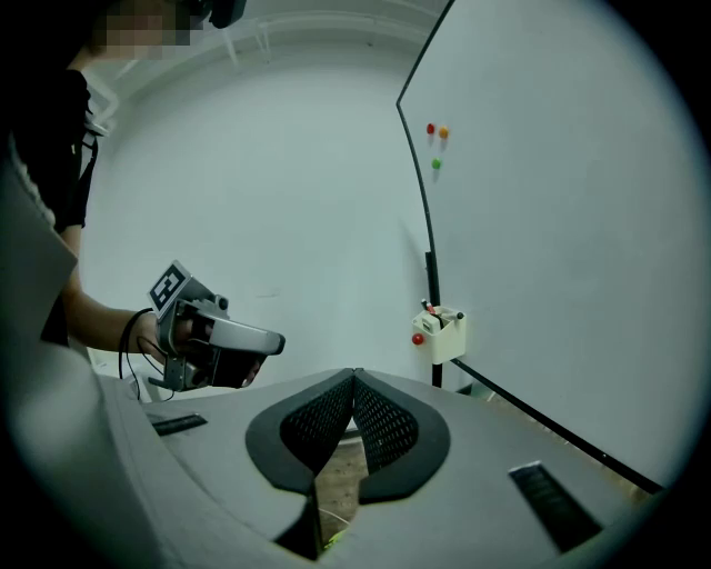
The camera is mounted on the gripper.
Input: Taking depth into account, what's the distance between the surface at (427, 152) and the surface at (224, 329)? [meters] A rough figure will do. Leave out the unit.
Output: 0.58
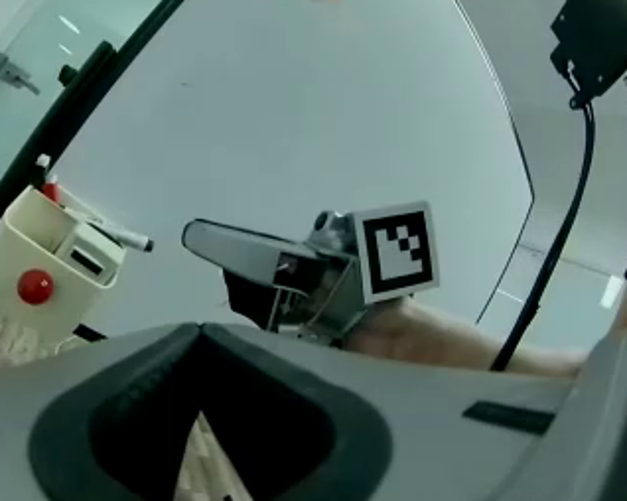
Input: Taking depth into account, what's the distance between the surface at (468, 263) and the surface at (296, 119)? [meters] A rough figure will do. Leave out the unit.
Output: 0.64
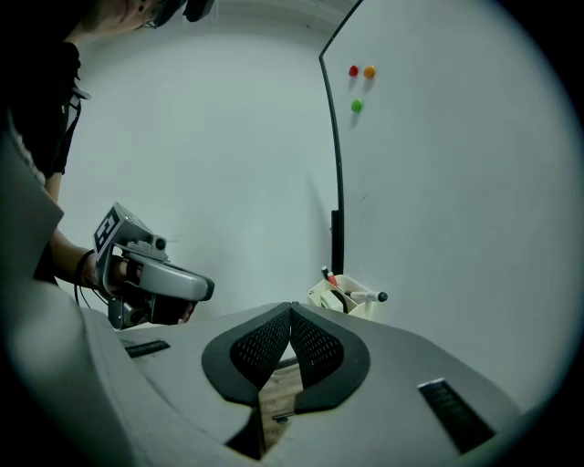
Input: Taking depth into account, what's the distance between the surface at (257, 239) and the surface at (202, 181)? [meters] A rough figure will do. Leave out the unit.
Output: 0.42
